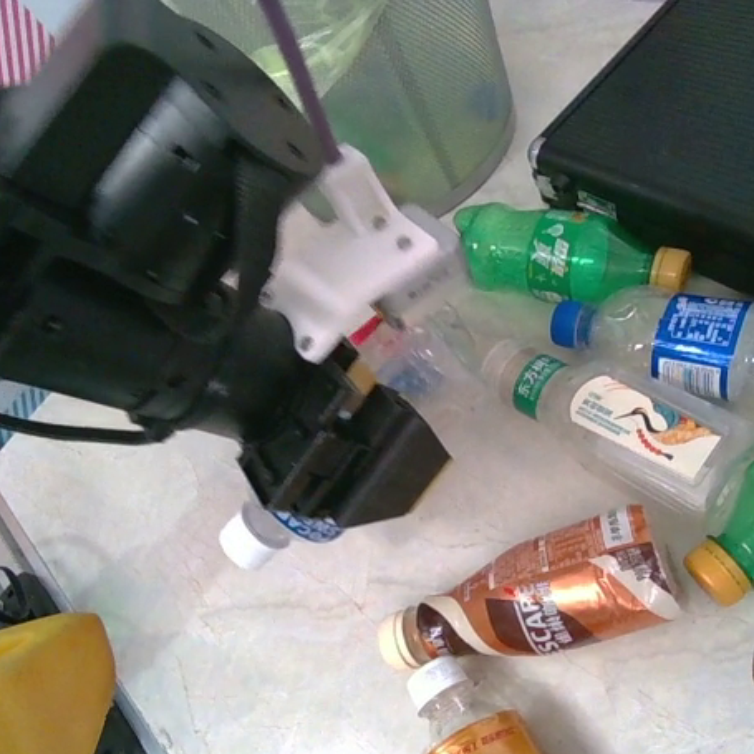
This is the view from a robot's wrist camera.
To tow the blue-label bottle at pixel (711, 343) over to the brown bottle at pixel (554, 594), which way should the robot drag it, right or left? left
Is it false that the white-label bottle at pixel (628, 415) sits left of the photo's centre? yes
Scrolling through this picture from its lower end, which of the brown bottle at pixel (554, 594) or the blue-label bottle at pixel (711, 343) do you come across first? the brown bottle
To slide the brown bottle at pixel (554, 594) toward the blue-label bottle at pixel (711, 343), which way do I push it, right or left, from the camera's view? right
